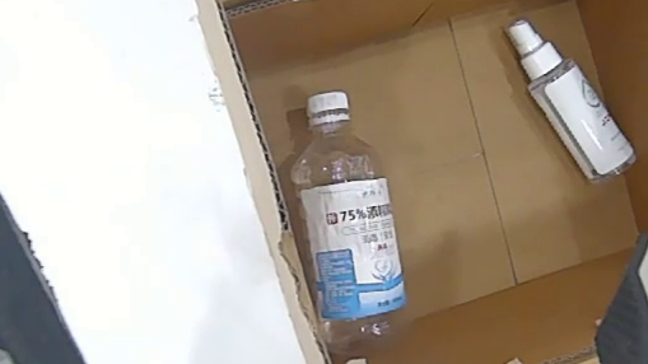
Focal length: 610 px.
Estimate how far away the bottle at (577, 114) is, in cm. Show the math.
Actual size ≈ 13.9 cm
Edges: (516, 20), (616, 172)
Size in pixels = √((616 − 516)² + (172 − 20)²) = 182 px
Distance from the camera = focal length × actual size ÷ size in pixels = 610 × 13.9 ÷ 182 = 46.6 cm
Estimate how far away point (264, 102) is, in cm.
46.1
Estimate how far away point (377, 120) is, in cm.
47.3
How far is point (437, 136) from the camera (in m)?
0.48
